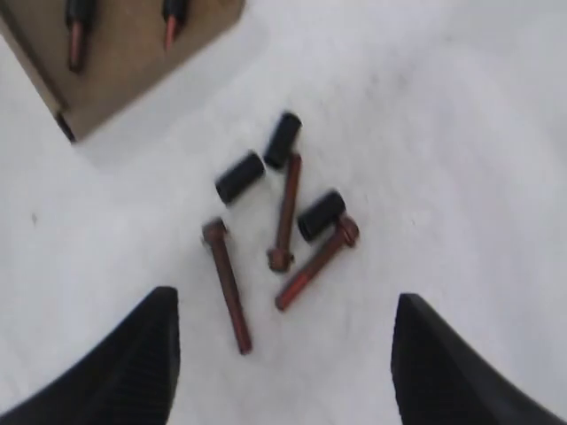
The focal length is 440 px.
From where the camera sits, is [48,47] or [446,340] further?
[48,47]

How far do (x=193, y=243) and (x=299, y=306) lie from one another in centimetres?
7.3

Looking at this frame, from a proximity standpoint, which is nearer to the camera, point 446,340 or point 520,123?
point 446,340

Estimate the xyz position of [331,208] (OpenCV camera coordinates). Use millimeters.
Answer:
(29, 9, 263)

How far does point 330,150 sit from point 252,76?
72 millimetres

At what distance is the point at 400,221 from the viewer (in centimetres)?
28.6

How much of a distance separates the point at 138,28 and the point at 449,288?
25.9cm

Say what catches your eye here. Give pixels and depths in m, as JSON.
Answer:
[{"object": "bolts", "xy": [227, 286], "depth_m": 0.246}]

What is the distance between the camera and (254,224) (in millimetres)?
268

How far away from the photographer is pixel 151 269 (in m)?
0.251

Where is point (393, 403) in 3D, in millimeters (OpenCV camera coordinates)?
(64, 122, 258)

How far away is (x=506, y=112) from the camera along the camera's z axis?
0.324m

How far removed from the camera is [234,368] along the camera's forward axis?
24.6 cm

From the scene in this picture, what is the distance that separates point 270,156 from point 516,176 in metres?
0.180

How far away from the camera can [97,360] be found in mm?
82

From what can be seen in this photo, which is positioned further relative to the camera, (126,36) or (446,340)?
(126,36)

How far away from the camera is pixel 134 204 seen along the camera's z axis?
0.258 m

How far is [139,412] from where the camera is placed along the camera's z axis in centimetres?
8.8
